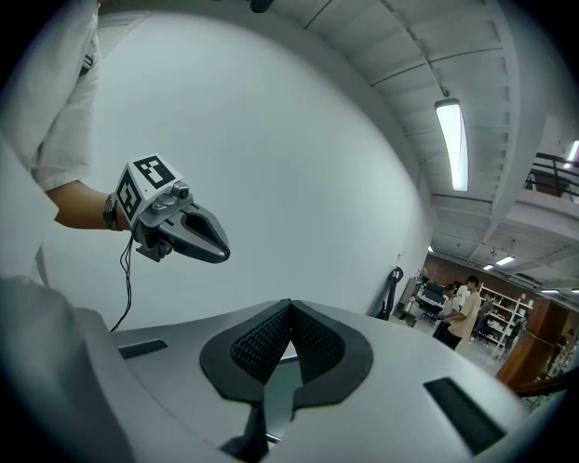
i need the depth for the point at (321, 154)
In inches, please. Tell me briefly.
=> Looks like 28.3 inches.
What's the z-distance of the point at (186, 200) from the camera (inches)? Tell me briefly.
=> Close to 7.9 inches.
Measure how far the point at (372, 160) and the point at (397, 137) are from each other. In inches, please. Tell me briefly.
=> I get 24.4 inches.
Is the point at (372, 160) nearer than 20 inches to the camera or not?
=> No
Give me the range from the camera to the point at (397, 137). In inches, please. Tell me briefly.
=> Approximately 41.0 inches.
